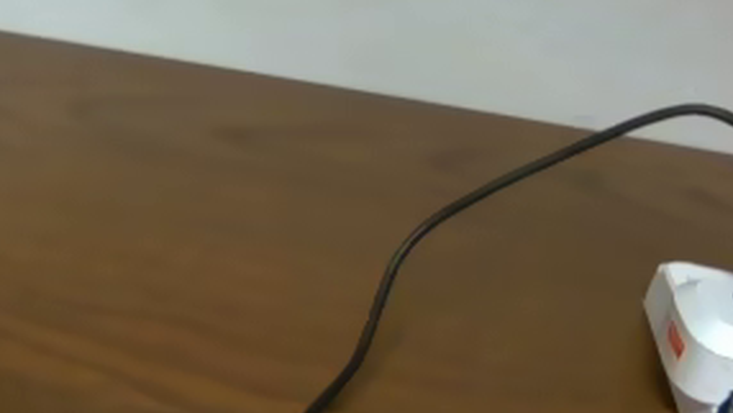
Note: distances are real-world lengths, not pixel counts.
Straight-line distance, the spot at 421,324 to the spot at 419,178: 0.140 m.
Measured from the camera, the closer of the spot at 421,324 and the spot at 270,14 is the spot at 421,324.
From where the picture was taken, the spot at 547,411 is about 0.353 m away.
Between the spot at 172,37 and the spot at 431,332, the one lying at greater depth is the spot at 172,37.
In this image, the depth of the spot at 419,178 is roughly 0.511 m.
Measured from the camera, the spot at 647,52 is 0.600 m away.
